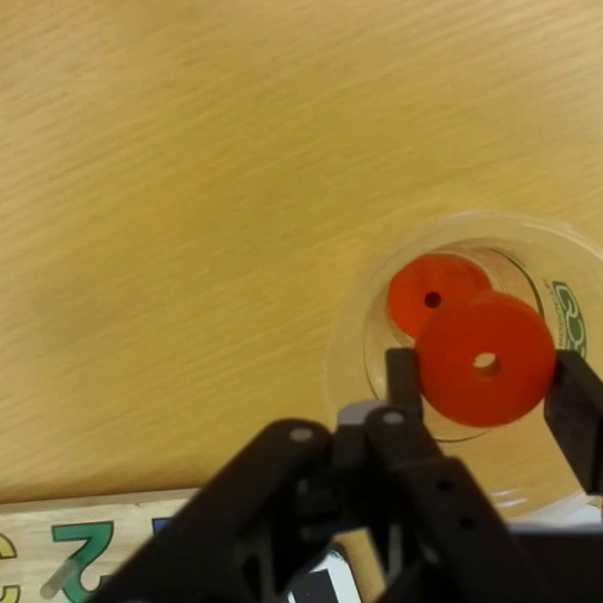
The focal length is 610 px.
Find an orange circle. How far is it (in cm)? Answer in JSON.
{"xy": [483, 388], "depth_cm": 16.6}
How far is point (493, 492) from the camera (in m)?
0.295
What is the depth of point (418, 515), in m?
0.090
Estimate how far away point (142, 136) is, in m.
0.259
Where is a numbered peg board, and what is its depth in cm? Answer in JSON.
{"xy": [18, 538], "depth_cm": 27.6}
